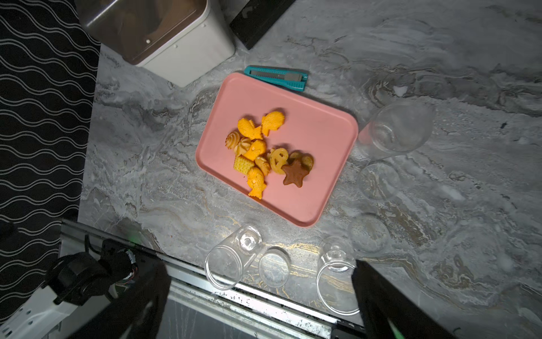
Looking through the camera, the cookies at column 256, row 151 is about 0.39 m away.
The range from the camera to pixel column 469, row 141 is 0.31 m.
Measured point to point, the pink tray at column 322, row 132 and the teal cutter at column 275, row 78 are 0.15 m apart.
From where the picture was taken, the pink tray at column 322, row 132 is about 0.37 m away.
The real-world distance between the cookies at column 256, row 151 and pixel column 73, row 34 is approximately 0.69 m.
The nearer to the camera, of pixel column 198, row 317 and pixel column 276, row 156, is pixel column 276, row 156.
